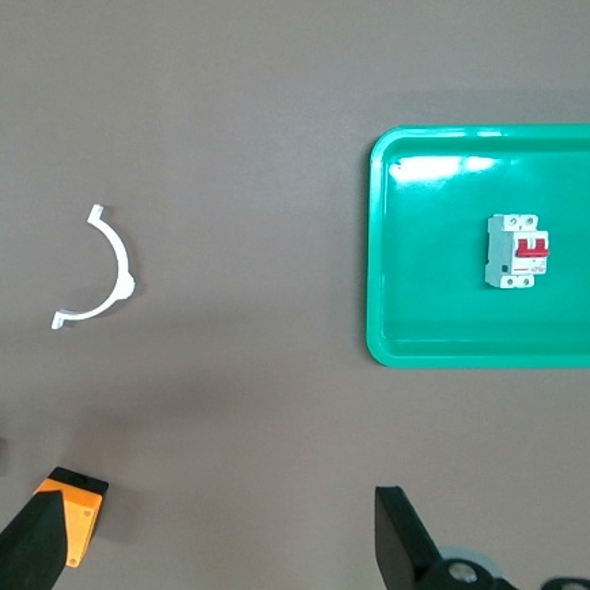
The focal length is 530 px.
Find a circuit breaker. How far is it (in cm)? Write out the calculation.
Location: (518, 249)
Edges: (517, 215), (517, 287)
Span in the image = 287 - 215 = 72 px
Physical span ~ 7.6 cm
Distance from the camera = focal length * physical span / span in the image = 530 * 7.6 / 72 = 55.9 cm
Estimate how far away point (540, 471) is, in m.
0.636
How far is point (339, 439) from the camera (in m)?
0.637
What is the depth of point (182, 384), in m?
0.632
